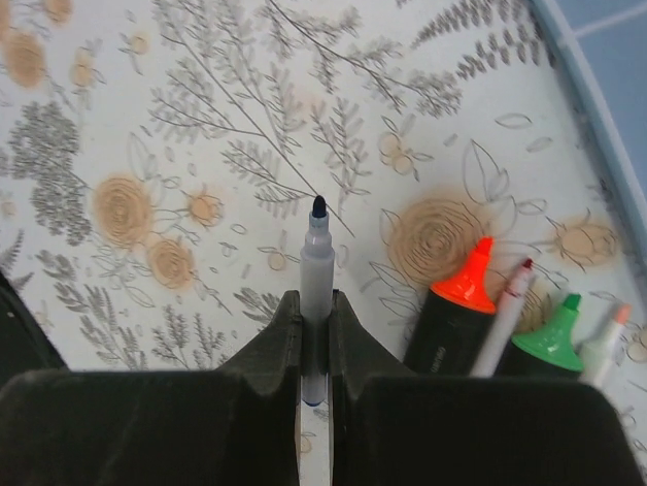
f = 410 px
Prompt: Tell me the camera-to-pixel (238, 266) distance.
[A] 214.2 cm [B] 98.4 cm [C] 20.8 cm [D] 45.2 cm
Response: [C] 20.8 cm

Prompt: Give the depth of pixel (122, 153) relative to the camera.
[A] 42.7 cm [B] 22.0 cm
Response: [B] 22.0 cm

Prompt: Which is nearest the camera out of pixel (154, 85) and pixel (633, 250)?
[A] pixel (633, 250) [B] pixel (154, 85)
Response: [A] pixel (633, 250)

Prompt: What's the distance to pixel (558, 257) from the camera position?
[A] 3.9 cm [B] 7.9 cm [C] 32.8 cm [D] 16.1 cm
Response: [D] 16.1 cm

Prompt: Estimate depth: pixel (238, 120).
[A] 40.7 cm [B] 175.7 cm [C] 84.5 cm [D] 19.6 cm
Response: [D] 19.6 cm

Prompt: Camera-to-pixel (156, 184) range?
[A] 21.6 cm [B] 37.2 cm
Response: [A] 21.6 cm

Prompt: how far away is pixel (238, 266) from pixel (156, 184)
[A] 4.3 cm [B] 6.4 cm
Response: [B] 6.4 cm

